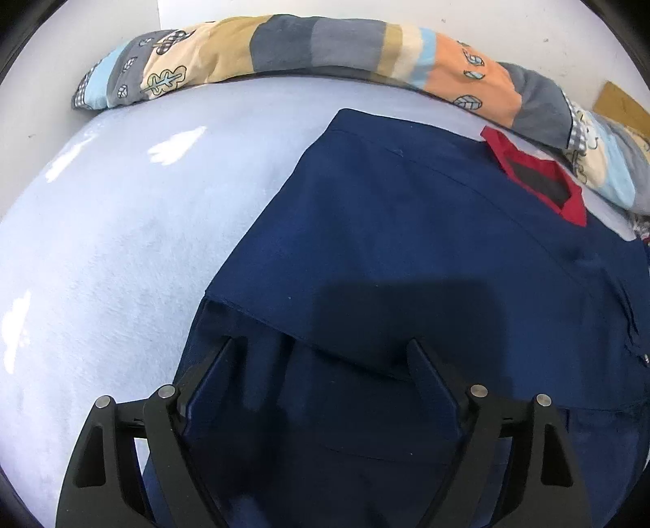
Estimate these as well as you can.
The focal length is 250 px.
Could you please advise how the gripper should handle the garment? Pinch a fold of the fabric gently and lift it slowly so that it doesn't snag or slip.
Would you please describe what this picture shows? A navy garment with a red collar lies on a pale blue surface with white patches, beside a colourful patterned padded roll, with two dark gripper jaws in the foreground.
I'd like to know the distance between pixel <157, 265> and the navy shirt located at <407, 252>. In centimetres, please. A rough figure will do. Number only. 16
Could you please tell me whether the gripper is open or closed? It is open.
